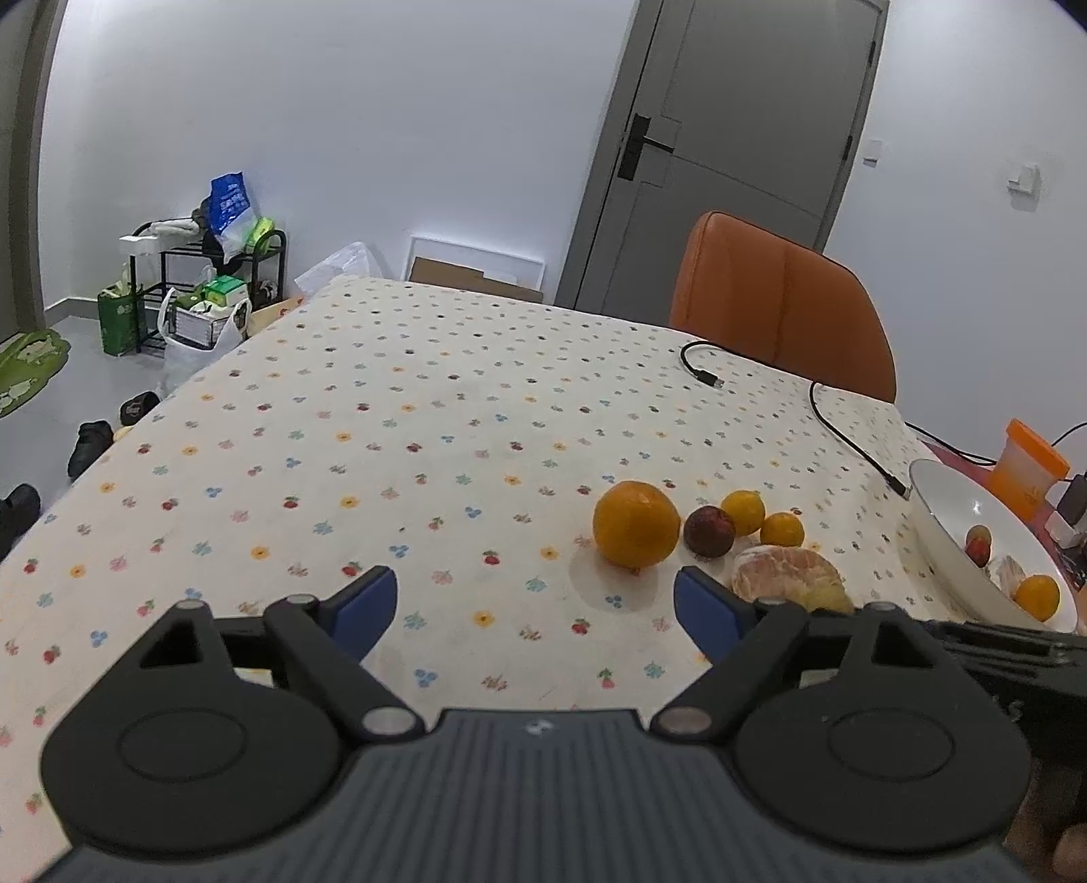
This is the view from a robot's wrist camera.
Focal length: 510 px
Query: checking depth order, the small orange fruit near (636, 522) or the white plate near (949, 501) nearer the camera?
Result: the small orange fruit
